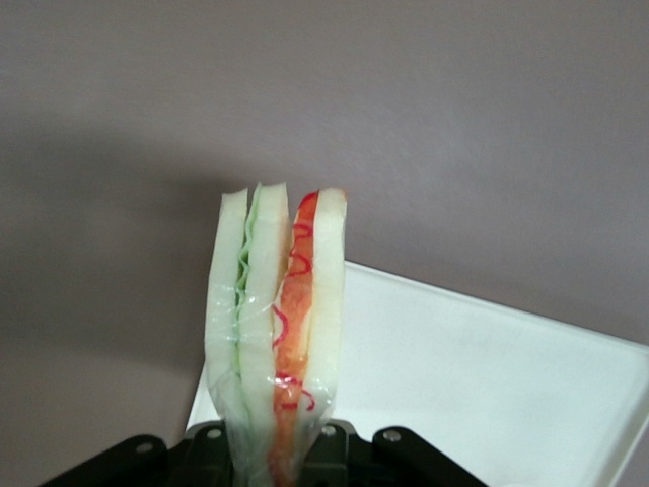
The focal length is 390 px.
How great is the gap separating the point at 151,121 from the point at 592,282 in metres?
0.340

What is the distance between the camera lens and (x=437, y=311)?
293 mm

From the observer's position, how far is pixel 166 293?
0.878ft

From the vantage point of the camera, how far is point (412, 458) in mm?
96

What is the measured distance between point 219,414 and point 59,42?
0.241m

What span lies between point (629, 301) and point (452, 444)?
18.3 centimetres

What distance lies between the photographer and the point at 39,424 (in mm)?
276

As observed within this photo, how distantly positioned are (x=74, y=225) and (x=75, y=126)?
62mm

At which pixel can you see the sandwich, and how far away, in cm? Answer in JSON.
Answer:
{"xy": [276, 334], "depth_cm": 11.5}

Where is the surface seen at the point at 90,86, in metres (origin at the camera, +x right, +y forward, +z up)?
(-0.143, 0.236, 0.098)

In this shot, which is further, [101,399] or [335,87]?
[101,399]

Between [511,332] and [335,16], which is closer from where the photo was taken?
[335,16]

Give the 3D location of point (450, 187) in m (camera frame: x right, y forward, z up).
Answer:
(0.087, 0.276, 0.043)

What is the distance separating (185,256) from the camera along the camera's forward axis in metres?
0.264

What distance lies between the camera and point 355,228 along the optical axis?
0.899 ft

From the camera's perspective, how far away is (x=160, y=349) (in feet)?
0.903

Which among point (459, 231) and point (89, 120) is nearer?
point (89, 120)

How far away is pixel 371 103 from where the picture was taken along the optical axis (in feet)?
0.846
